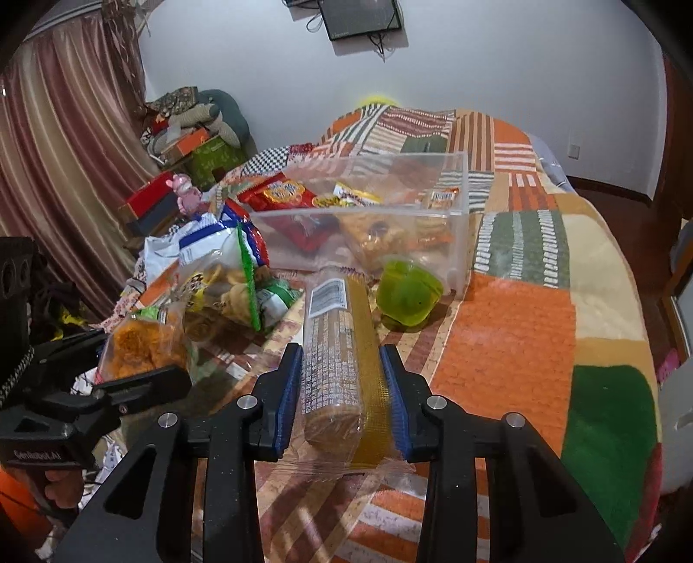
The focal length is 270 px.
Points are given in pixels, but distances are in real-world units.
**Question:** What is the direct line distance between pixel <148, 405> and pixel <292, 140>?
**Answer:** 185.1 cm

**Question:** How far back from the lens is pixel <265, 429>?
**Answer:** 7.0 cm

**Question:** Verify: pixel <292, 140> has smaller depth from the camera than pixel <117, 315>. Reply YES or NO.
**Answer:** NO

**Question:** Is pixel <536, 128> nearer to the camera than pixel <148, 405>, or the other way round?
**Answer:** pixel <148, 405>

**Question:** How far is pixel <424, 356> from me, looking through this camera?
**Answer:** 17.3 cm

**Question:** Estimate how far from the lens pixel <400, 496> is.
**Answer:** 10.6 cm

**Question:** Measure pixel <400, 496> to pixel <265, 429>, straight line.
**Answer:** 9.4 cm

